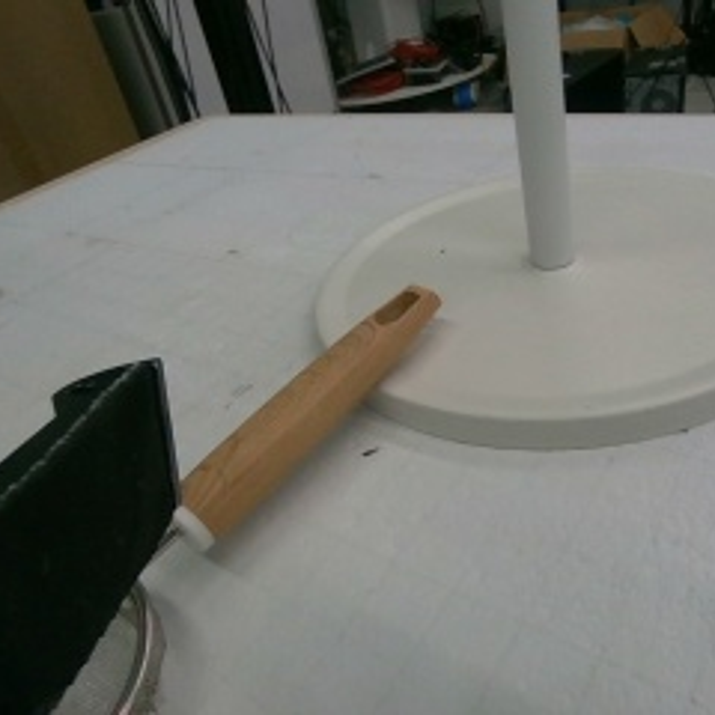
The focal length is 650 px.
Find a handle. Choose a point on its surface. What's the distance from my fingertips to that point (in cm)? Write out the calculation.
Where the fingertips would meet: at (461, 406), depth ≈ 11.2 cm
Handle: at (236, 475), depth ≈ 18.2 cm
Forward = object depth − fingertip depth = 18.2 − 11.2 = 7.0 cm
Right of the fingertips ≈ -5.8 cm
Down from the fingertips ≈ 2.5 cm
Distance = √(forward² + right² + down²) = √(7.0² + (-5.8)² + 2.5²) = 9.4 cm
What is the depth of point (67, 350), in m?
0.316
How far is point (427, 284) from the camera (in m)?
0.276
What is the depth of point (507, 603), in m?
0.161
